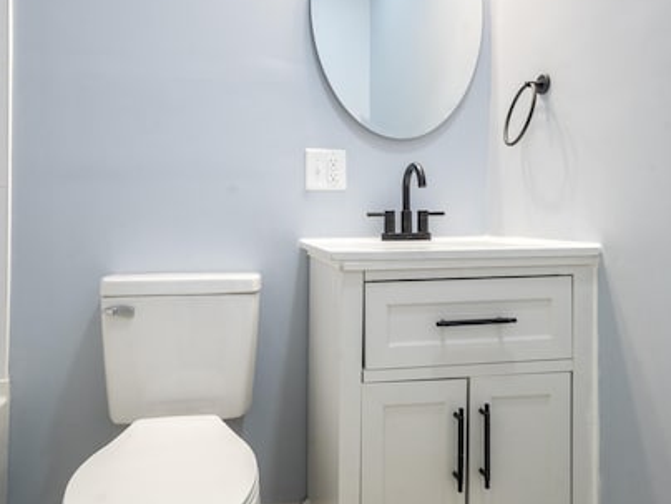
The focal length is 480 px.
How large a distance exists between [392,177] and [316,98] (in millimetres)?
318

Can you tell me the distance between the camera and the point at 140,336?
115cm

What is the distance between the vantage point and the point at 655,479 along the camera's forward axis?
0.92 meters

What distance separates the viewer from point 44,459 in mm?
1250

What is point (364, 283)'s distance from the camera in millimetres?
924

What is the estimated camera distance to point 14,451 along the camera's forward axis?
4.05 feet

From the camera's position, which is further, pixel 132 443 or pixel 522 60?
pixel 522 60

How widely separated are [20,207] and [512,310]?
1248 mm

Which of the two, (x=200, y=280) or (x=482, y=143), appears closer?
(x=200, y=280)

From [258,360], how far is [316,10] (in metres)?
1.01

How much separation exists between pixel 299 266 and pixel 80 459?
804mm

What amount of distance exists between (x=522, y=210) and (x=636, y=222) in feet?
1.32

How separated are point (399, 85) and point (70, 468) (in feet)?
4.68

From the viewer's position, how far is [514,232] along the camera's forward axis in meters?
1.39

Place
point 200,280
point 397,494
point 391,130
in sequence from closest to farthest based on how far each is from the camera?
point 397,494 → point 200,280 → point 391,130

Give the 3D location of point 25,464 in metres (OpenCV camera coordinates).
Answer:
(-0.84, 0.58, 1.24)

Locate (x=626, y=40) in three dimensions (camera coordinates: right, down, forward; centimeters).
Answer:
(57, -42, 97)

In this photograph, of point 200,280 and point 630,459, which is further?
point 200,280

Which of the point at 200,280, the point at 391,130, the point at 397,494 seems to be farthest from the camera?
the point at 391,130

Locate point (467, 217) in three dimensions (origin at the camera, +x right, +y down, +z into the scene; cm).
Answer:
(40, -11, 149)

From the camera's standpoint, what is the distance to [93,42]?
1.25m

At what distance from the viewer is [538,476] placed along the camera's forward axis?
101 centimetres

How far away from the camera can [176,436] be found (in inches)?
39.9
